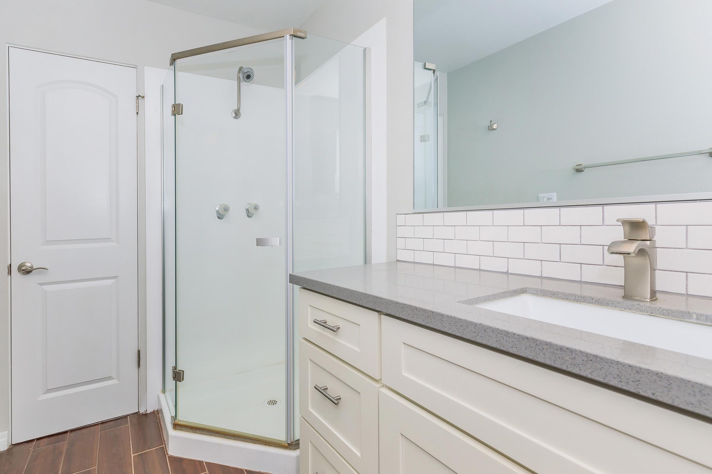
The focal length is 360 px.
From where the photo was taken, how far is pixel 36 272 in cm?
191

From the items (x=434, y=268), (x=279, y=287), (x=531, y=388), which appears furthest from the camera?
(x=279, y=287)

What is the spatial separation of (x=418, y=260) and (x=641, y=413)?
111 cm

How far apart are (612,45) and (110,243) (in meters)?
2.45

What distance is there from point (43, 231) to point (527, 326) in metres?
2.37

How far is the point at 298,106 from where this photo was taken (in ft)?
5.17

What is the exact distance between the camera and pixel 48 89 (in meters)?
1.91

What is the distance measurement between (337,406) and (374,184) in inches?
41.0

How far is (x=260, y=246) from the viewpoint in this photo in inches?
69.8

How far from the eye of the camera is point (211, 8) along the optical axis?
2.27 m

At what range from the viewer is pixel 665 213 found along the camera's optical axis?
86 centimetres

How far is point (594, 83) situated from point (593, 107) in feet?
0.21

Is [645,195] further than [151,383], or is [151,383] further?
[151,383]

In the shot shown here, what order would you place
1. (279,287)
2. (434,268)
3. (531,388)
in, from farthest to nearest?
(279,287) → (434,268) → (531,388)

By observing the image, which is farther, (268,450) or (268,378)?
(268,378)

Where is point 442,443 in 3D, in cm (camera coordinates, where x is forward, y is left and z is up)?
(68, -16, -39)

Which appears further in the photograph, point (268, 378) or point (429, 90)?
point (268, 378)

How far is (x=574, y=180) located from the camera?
1023 millimetres

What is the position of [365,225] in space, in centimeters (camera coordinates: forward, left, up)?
(176, -5, 6)

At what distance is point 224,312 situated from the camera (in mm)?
2123

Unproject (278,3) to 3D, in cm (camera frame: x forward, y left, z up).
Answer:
(227, 49, 148)

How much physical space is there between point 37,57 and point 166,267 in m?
1.28

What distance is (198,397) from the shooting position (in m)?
1.86
